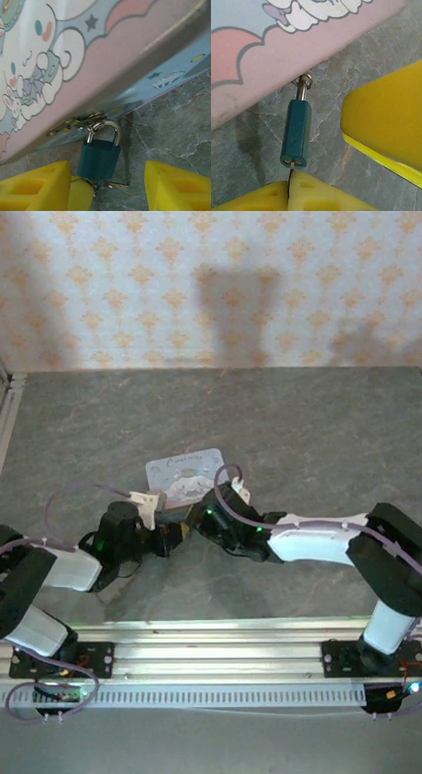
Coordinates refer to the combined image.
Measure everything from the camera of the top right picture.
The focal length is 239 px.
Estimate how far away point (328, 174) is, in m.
0.156
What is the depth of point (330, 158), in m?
0.162
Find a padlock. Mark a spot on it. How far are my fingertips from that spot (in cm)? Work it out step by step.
Where the fingertips would meet: pixel (288, 186), depth ≈ 9.4 cm
Padlock: pixel (296, 133), depth ≈ 9.4 cm
Forward = object depth - fingertip depth = 9.4 - 9.4 = 0.0 cm
Right of the fingertips ≈ 0.3 cm
Down from the fingertips ≈ -2.1 cm
Total distance = √(forward² + right² + down²) = √(0.0² + 0.3² + (-2.1)²) = 2.1 cm
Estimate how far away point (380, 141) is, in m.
0.070
